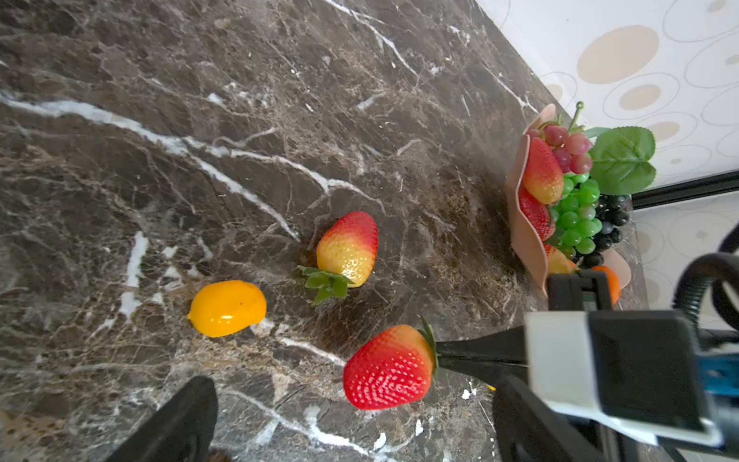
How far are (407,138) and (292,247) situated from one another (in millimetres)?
160

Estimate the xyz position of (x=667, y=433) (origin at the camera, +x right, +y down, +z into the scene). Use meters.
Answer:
(0.085, 0.053, 0.097)

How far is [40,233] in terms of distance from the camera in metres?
0.135

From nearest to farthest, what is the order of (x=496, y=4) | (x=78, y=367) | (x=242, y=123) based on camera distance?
(x=78, y=367) → (x=242, y=123) → (x=496, y=4)

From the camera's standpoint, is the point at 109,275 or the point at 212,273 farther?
the point at 212,273

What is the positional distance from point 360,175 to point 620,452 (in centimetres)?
21.3

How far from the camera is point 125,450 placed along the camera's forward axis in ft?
0.215

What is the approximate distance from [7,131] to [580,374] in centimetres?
25.1

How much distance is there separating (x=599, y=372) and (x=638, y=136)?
0.380 m

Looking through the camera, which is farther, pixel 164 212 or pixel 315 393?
pixel 315 393

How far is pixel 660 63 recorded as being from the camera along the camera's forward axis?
52.7 centimetres

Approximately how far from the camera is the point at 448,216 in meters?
0.325

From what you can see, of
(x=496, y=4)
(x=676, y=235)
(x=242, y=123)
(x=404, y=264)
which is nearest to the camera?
(x=242, y=123)

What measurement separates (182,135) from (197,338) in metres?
0.109

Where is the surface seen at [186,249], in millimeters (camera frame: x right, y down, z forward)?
(-102, 9, 171)

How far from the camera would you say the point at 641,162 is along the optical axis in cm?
37.6

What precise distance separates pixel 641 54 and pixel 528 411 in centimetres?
66.5

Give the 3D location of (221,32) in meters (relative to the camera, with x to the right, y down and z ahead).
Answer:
(-0.101, -0.126, 0.204)

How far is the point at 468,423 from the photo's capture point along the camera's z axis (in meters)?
0.290

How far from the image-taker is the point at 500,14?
0.484 metres

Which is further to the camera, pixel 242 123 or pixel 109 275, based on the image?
pixel 242 123

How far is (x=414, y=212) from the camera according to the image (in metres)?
0.293

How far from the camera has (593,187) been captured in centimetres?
38.9
